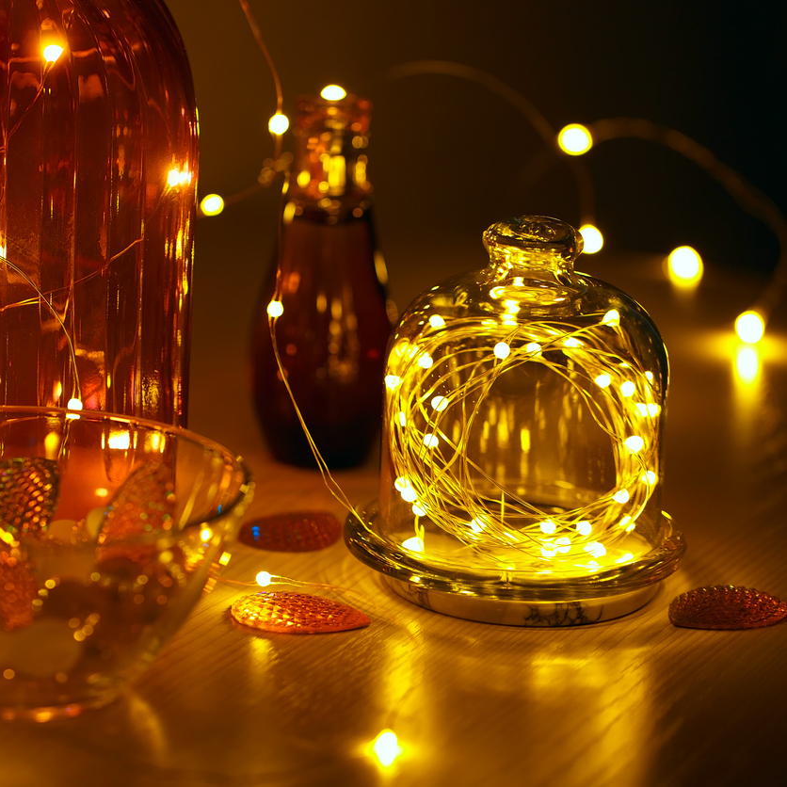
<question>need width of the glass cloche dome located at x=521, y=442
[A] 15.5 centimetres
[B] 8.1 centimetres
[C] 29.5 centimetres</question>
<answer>[B] 8.1 centimetres</answer>
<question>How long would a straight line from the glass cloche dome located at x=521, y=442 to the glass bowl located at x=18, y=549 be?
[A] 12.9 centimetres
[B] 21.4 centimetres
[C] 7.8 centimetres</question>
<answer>[B] 21.4 centimetres</answer>
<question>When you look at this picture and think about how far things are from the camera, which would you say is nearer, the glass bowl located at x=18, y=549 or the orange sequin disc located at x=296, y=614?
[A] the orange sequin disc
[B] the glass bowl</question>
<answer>[B] the glass bowl</answer>
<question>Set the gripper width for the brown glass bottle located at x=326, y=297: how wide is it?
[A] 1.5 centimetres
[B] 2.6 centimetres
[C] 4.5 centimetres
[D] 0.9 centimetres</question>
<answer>[C] 4.5 centimetres</answer>
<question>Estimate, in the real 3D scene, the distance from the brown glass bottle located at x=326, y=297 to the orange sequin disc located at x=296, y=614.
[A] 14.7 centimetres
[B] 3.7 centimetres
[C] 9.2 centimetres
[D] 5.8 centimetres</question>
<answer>[A] 14.7 centimetres</answer>
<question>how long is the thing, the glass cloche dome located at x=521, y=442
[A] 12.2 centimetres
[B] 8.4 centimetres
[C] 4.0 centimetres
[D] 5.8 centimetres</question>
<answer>[A] 12.2 centimetres</answer>
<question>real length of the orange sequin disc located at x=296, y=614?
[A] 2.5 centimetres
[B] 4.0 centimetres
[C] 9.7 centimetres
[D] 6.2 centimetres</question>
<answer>[B] 4.0 centimetres</answer>
